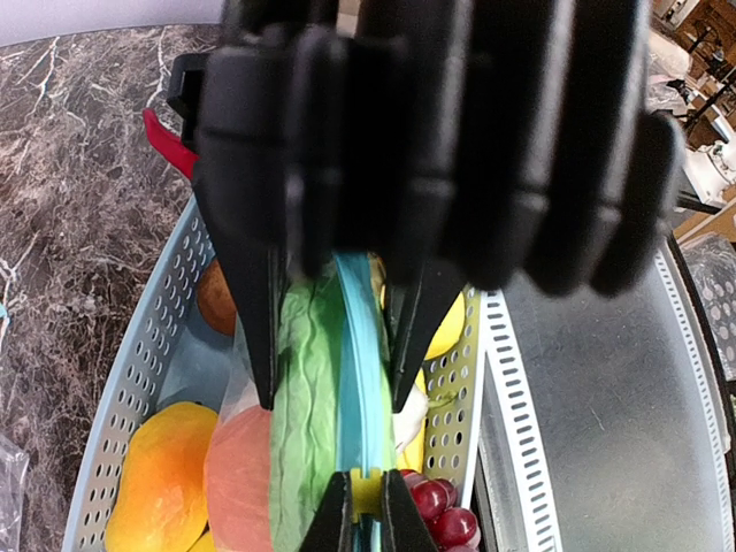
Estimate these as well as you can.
What's the camera's distance to pixel (393, 472)? 8.7cm
Work out how far pixel (623, 466) is from the camera's viewpoint. 32.3cm
what depth is pixel (176, 16) at 45.4cm
What's the distance to pixel (100, 136) from the camera position? 33.3cm
